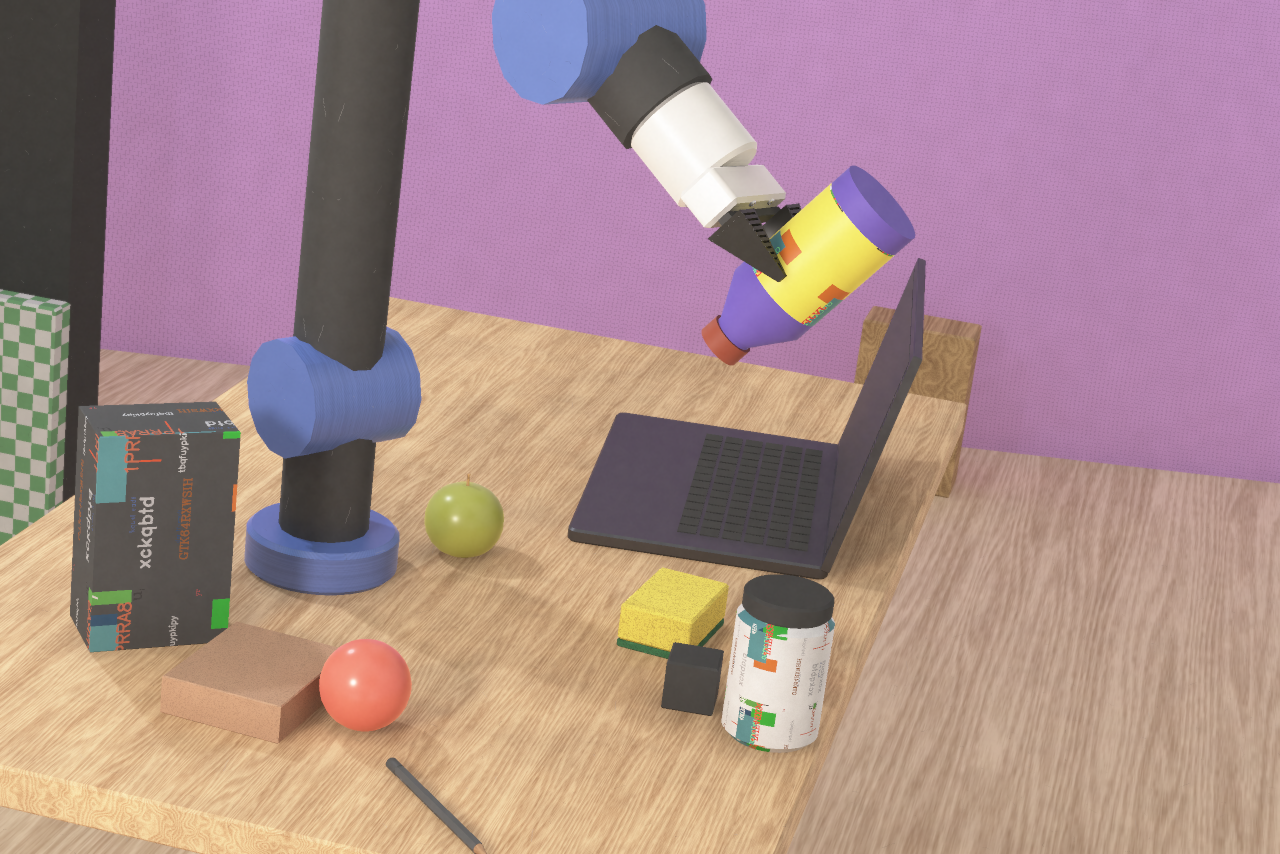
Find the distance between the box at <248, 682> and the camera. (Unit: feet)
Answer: Looks like 5.4 ft.
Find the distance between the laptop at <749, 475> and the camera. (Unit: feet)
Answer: Looks like 7.2 ft.
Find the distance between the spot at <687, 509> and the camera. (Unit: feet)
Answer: Looks like 6.9 ft.
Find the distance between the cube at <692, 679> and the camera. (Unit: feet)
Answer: Looks like 5.7 ft.
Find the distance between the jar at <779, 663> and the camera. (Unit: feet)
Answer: Looks like 5.5 ft.
